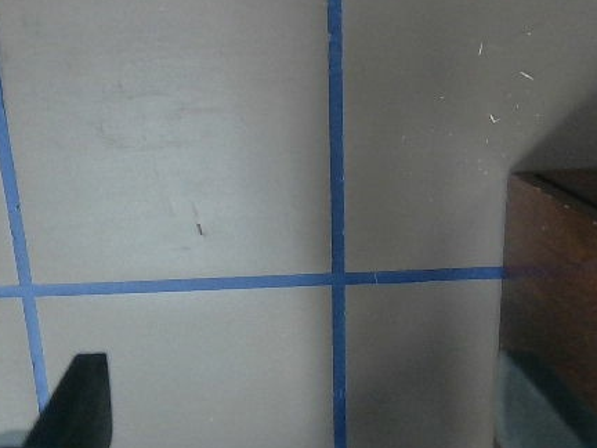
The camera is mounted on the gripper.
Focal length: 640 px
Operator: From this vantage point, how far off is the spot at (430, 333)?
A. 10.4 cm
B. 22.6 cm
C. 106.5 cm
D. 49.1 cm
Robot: D
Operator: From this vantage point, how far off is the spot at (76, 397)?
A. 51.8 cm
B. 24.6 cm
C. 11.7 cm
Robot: C
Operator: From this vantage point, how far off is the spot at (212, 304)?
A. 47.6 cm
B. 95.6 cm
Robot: A
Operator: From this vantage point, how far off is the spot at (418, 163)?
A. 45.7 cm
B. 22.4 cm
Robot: A
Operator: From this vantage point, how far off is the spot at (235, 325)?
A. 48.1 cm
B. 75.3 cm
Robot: A
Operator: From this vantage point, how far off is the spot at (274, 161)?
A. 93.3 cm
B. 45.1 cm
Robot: B
